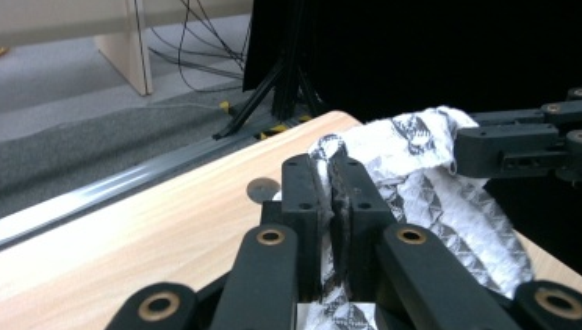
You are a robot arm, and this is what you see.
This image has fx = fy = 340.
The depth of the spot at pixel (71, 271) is 0.34 metres.
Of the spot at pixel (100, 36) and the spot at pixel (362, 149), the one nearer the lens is the spot at pixel (362, 149).
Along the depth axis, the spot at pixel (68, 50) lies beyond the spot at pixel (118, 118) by 0.32 metres.
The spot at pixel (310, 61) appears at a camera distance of 1.44 metres.
